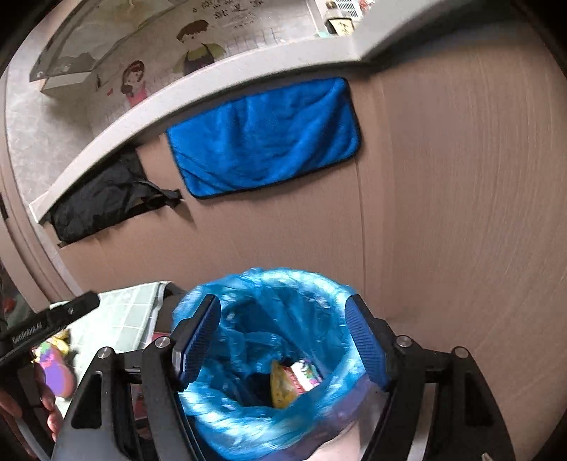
Please report the distance between the lens and the surface at (155, 386). A rough figure will do.
5cm.

Would you say the surface at (194, 166) or the surface at (123, 316) is farther from the camera?
The surface at (194, 166).

The surface at (135, 169) further away than the surface at (284, 324)? (Y/N)
Y.

